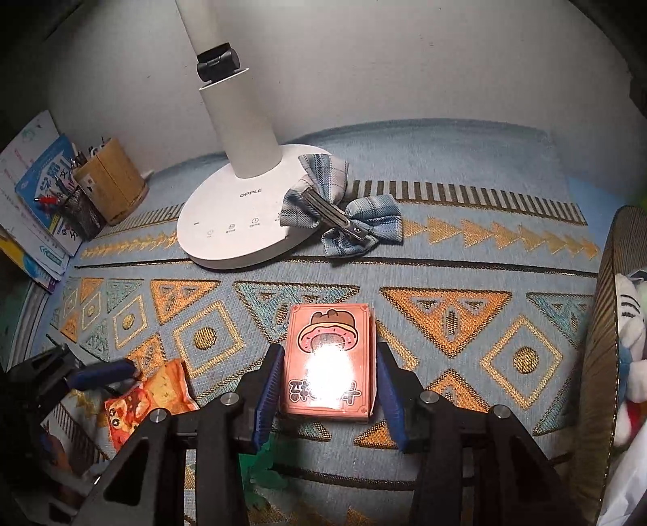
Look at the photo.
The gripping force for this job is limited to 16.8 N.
Need depth of the hair bow clip seen at 340,218 from the camera. Give it in m. Answer in a sentence.
It's roughly 0.157 m from the lens.
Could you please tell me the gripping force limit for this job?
16.8 N
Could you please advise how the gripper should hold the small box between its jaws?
Close the jaws gently on its two opposite sides, using just enough force to lift it without crushing it.
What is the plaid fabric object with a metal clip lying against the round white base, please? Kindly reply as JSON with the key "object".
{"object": "hair bow clip"}
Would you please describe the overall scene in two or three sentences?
Two dark gripper jaws reach over a blue cloth patterned with gold triangles and diamonds, with a small pinkish-orange box between them. Behind it are a round white base with an upright post and a plaid bow, while a shiny orange-red packet lies to the left. Pen holders and books stand at the back left, and a woven container holding soft toys is on the right.
Checking: how far is the patterned mat seen at 465,251 from my camera right now, in m? Tell me briefly.
0.151 m.
